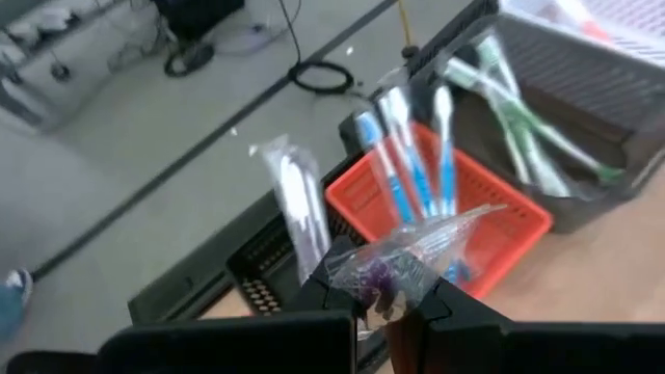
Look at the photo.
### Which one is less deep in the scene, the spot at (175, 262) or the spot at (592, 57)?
spot at (592, 57)

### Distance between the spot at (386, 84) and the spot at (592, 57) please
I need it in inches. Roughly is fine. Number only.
7

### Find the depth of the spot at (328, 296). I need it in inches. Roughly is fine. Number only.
3

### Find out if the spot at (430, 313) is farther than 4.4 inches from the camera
nope

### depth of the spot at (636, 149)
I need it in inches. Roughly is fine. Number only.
12

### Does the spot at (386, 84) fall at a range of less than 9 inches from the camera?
nope

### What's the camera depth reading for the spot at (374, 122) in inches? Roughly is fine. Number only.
12

